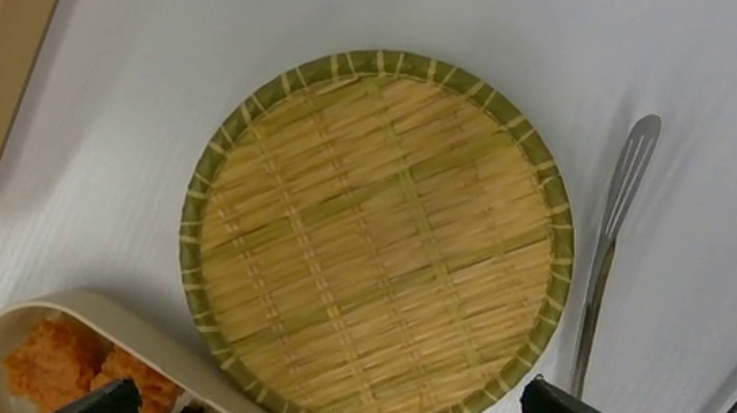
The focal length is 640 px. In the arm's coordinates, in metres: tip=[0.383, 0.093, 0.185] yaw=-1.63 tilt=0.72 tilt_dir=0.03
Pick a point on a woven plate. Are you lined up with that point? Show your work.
Woven plate: pixel (376, 234)
Going straight down, the gripper lands at: (355, 292)
Gap right in the picture ≈ 0.010 m
Gap up in the picture ≈ 0.028 m
Picture right, in the arm's axes = (cos(yaw), sin(yaw)) = (cos(-1.63), sin(-1.63)) = (-0.059, -0.998)
Picture up, in the arm's axes = (-sin(yaw), cos(yaw)) = (0.998, -0.059)
Move = gap right × picture right + gap up × picture up = 0.010 × (-0.059, -0.998) + 0.028 × (0.998, -0.059) = (0.027, -0.012) m
Goal = tip + move = (0.383, 0.093) + (0.027, -0.012) = (0.410, 0.081) m
Length of the move = √(0.027² + (-0.012)²) = 0.030 m
Lined up (within 0.02 m)? 0.030 ≥ 0.02, so no
